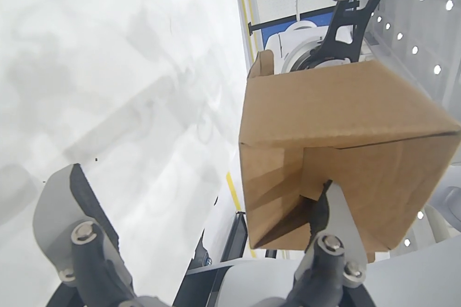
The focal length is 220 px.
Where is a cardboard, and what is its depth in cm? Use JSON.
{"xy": [353, 125], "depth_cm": 8.6}
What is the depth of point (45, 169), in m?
0.15
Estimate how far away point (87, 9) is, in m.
0.17
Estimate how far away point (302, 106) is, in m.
0.10
